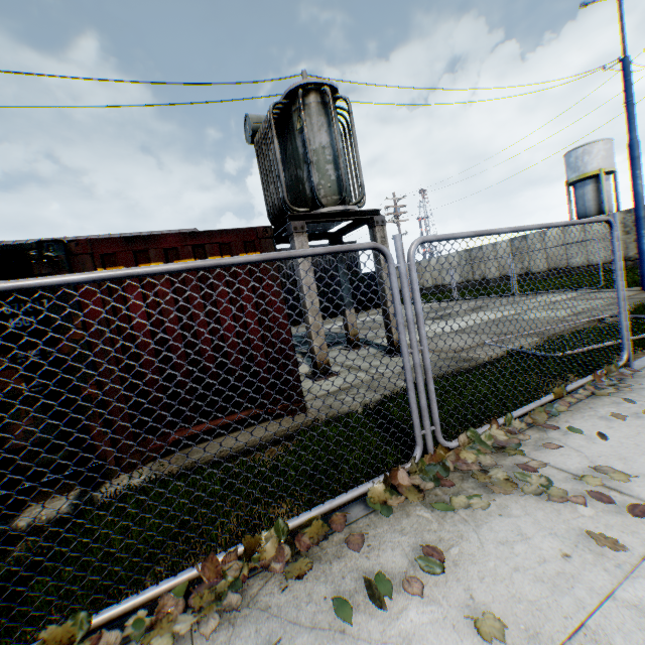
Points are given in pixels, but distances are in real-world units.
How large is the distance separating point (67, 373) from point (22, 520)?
1.58 metres

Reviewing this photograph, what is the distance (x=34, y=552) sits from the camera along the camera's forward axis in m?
2.86

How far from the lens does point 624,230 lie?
18672 mm

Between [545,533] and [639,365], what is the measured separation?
4.13 meters

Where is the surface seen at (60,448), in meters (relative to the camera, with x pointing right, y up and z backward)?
(-3.16, -1.53, -3.90)

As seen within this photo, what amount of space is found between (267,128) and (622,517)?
8712mm

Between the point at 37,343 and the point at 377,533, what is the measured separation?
4241mm

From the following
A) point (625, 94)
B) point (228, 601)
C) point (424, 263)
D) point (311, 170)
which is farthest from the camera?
point (424, 263)

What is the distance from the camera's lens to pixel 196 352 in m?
4.55

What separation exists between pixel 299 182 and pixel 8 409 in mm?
6777

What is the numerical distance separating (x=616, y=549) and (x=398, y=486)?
138cm

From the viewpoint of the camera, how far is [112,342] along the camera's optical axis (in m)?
4.09

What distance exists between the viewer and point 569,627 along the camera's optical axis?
158 cm

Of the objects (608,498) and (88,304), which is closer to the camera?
(608,498)

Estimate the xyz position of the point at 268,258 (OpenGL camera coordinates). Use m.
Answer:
(-0.39, 0.46, -2.33)

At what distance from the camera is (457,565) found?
6.63 ft

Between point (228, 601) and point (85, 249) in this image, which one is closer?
point (228, 601)

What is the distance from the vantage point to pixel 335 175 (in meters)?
7.44

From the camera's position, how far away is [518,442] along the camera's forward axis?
10.3ft

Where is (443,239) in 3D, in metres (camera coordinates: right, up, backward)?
(1.15, 0.79, -3.06)

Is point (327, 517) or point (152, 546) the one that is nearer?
point (327, 517)

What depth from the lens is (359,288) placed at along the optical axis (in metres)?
25.2

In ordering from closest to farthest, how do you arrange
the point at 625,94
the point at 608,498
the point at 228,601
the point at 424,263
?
the point at 228,601
the point at 608,498
the point at 625,94
the point at 424,263
